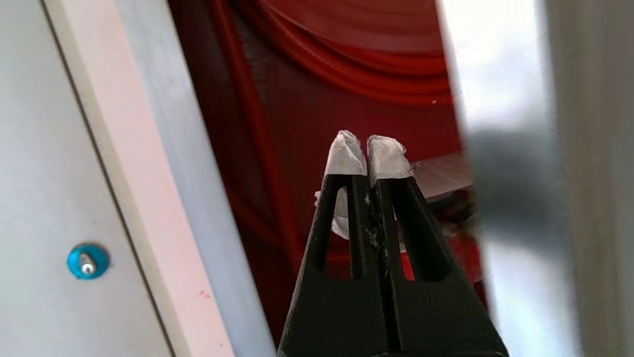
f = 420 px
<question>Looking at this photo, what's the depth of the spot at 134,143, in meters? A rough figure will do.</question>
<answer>0.51 m</answer>
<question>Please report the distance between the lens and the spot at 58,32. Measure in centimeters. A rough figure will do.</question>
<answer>50 cm</answer>
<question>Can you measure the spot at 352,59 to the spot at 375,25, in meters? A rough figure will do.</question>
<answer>0.05 m</answer>
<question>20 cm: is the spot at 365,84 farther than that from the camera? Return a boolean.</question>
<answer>true</answer>
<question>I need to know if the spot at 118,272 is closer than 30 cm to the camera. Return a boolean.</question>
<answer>false</answer>
